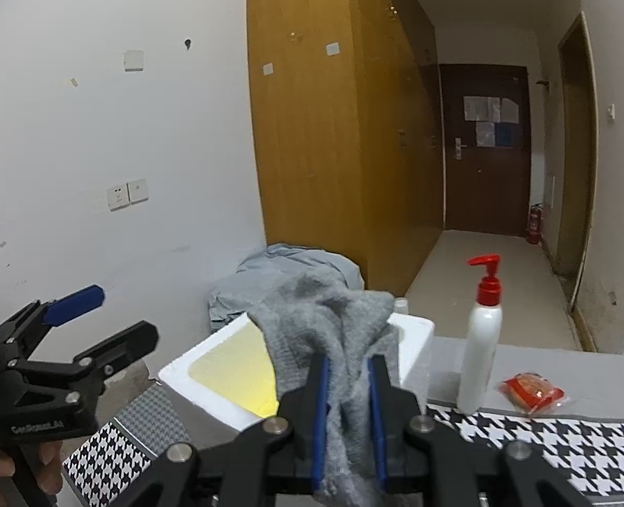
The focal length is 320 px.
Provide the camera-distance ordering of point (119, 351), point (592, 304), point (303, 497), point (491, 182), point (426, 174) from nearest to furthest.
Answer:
point (119, 351), point (303, 497), point (592, 304), point (426, 174), point (491, 182)

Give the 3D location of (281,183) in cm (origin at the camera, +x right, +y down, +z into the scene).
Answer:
(-15.9, -35.8, 159.4)

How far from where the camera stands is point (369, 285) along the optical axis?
1.55 meters

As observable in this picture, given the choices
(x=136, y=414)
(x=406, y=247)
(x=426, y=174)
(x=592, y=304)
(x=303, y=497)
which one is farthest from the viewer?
(x=426, y=174)

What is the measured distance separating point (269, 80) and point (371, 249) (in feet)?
3.29

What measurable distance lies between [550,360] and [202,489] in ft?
1.68

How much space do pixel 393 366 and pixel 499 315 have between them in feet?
0.76

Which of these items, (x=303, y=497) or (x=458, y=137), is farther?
(x=458, y=137)

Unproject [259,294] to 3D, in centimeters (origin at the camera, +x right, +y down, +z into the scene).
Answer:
(-22.1, 16.6, 130.4)

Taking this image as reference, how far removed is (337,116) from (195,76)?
2.200 feet

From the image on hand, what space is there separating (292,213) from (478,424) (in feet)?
4.63

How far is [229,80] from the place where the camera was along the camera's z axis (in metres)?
1.37

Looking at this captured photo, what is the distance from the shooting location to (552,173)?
237.2 cm

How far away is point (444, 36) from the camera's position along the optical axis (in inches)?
112.40

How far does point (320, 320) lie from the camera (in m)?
0.13

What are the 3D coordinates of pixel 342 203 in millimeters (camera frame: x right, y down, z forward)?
(139, -233, 1462)

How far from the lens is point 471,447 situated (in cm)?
6.4

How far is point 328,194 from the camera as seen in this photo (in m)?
1.48

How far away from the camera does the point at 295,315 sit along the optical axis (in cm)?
13.4

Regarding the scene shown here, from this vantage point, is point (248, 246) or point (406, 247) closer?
point (248, 246)

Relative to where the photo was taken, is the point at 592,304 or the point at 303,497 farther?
the point at 592,304

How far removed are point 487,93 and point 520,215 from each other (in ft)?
4.86

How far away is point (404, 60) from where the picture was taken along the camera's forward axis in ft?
6.06
